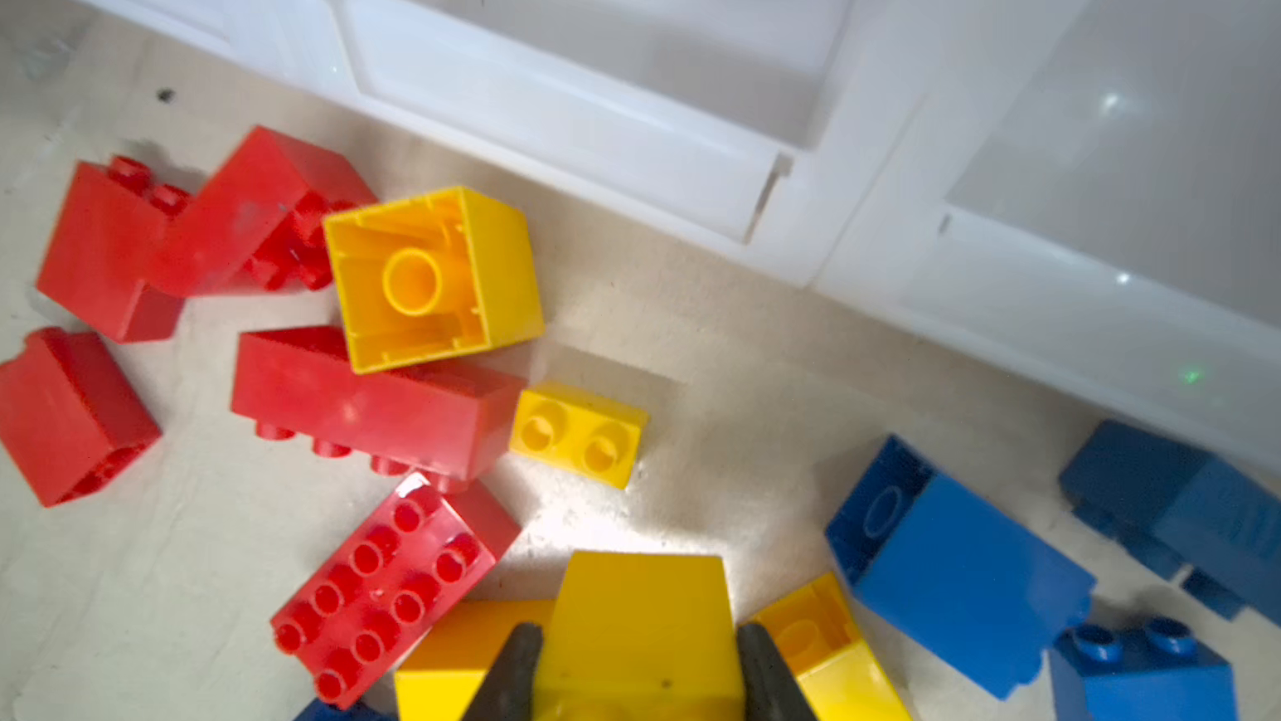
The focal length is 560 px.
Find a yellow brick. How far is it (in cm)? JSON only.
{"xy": [866, 719], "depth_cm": 12.5}
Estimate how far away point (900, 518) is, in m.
0.13
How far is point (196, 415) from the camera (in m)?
0.18
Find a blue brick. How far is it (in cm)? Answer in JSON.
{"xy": [943, 564], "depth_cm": 12.0}
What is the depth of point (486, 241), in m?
0.12
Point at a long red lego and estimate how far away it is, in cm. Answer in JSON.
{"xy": [429, 543], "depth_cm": 15.1}
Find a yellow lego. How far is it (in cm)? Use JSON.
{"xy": [434, 274], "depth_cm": 12.5}
